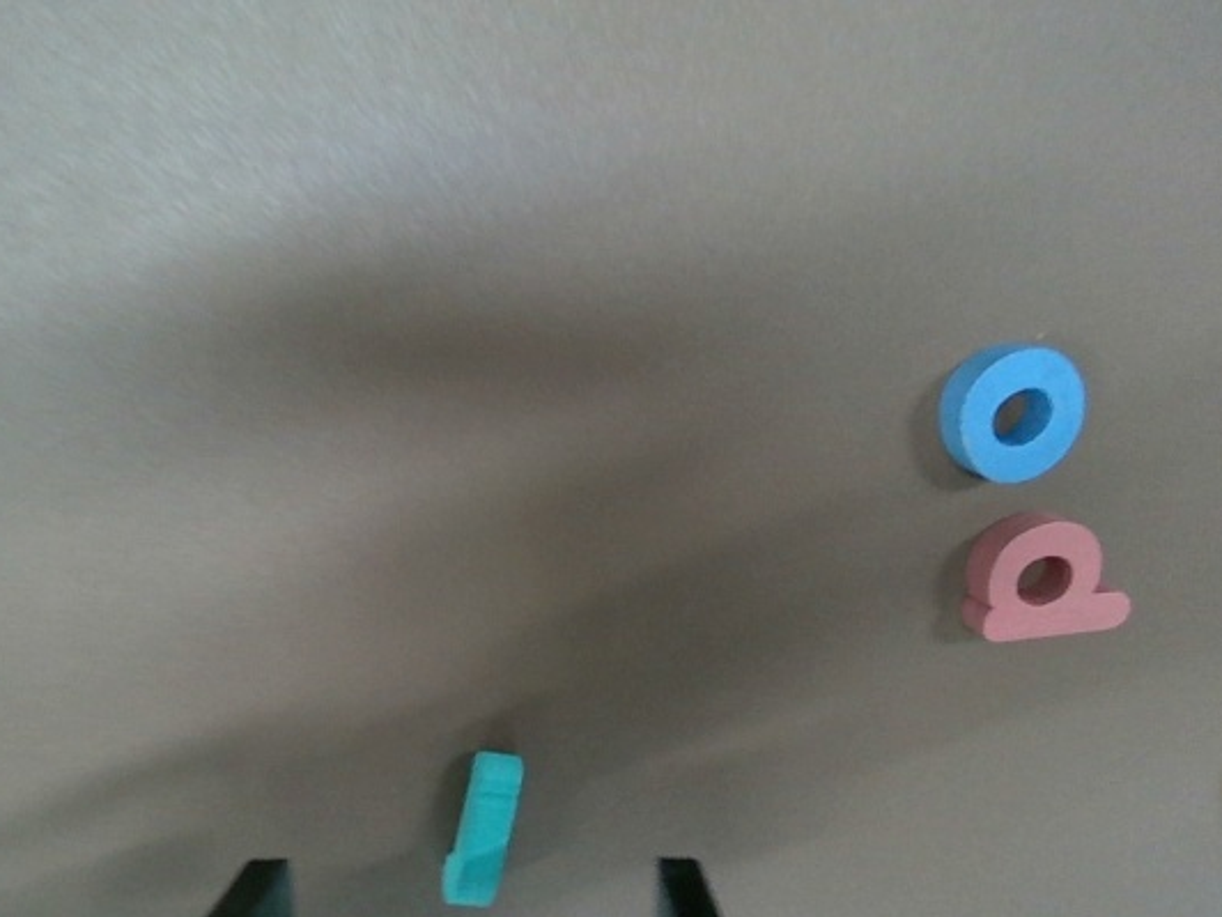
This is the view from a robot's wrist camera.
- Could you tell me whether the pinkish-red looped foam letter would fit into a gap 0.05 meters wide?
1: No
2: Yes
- 2
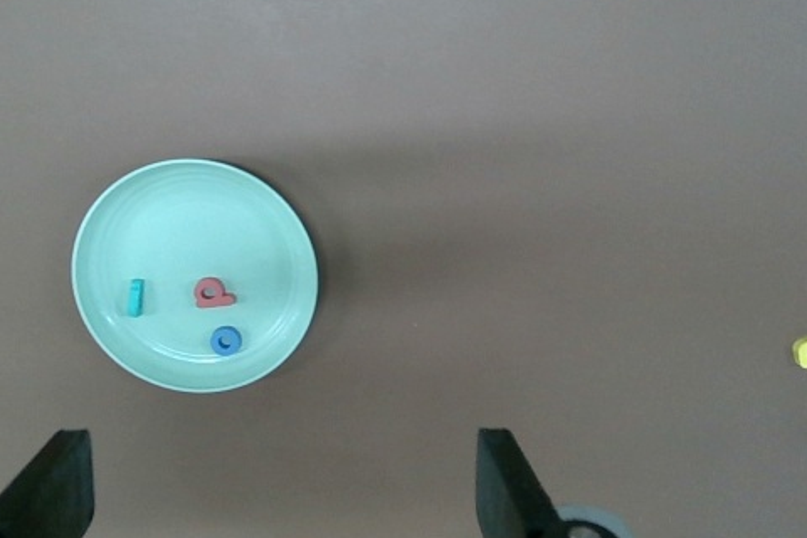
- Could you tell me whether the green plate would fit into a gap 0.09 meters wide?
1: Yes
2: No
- 2
